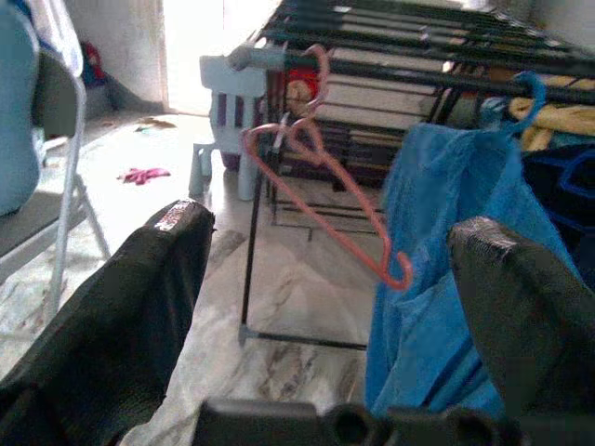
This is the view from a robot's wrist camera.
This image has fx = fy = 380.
> The spot at pixel (556, 321) and the spot at pixel (195, 261): which one is nearer to the camera? Tell me briefly.
The nearer one is the spot at pixel (556, 321).
> Find the distance between the spot at pixel (159, 272) and the camera. Tell me briefly.
6.8 cm.
> How much more depth does the spot at pixel (75, 156) have than the spot at pixel (155, 242)? Tell me briefly.
My estimate is 79.3 cm.
> Looking at this photo, what's the depth of the spot at pixel (173, 244)? Tell me briefly.
Looks like 7.4 cm.
> Could you estimate how far the spot at pixel (166, 230) is from the camera? Tell me briefly.
Roughly 7.7 cm from the viewpoint.
